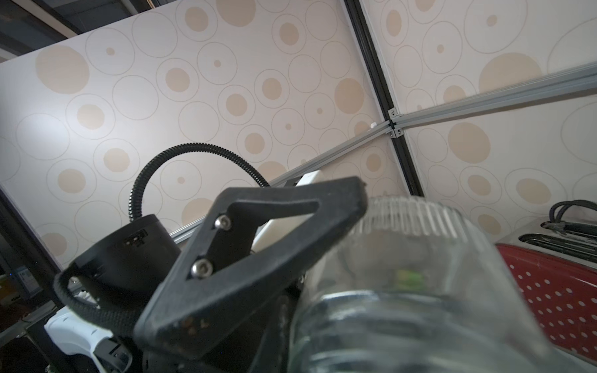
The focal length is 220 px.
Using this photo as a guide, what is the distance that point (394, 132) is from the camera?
0.735m

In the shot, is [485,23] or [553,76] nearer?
[553,76]

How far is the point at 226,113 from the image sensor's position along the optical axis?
62.9cm

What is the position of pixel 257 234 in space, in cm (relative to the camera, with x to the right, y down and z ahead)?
(-2.1, 2.3, 11.6)

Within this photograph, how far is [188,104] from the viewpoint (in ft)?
1.980

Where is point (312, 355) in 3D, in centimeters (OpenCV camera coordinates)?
(0.4, 4.4, 6.3)

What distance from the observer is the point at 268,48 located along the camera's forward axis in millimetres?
636

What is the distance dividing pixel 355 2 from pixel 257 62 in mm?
346

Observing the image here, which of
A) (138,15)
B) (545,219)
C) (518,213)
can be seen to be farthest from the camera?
(138,15)

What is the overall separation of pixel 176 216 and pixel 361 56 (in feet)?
2.366

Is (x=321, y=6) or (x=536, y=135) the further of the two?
(x=321, y=6)

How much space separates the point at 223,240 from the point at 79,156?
70.0cm

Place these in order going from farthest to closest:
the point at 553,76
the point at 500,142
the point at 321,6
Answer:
the point at 321,6 → the point at 500,142 → the point at 553,76

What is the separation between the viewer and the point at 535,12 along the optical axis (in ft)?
1.127

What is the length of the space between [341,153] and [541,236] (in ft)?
1.524

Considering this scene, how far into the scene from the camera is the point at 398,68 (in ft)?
2.096

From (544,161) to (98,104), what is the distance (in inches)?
39.28

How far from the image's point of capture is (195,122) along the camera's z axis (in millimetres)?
612

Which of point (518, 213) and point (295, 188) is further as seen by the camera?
point (518, 213)

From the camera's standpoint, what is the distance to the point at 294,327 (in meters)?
0.075

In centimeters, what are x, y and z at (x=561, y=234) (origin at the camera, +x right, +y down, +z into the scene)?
(46.0, 7.7, 38.3)

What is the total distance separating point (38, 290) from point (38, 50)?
1.737 feet

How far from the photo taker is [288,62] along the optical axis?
655mm
